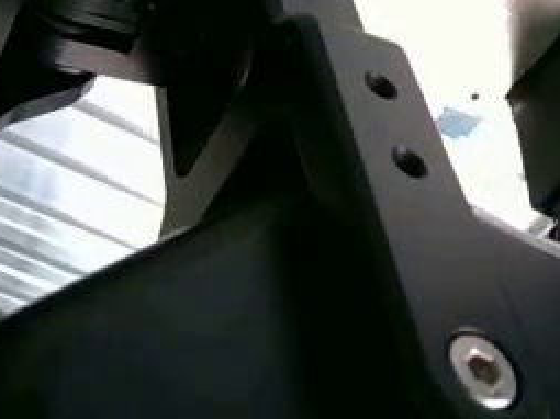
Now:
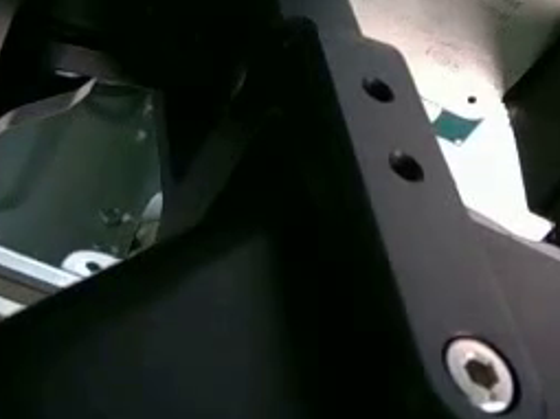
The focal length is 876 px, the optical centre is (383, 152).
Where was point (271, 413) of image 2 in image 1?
on the gripper
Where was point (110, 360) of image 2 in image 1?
on the gripper
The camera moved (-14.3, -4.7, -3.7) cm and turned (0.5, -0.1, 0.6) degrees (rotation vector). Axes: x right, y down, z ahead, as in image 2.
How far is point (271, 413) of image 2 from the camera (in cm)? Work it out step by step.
Match in image 1: it moves with the camera, so can't triangulate
Depth by eye ≈ 6.6 cm
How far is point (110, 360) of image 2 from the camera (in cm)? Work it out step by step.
Match in image 1: it moves with the camera, so can't triangulate
Depth by eye ≈ 6.3 cm
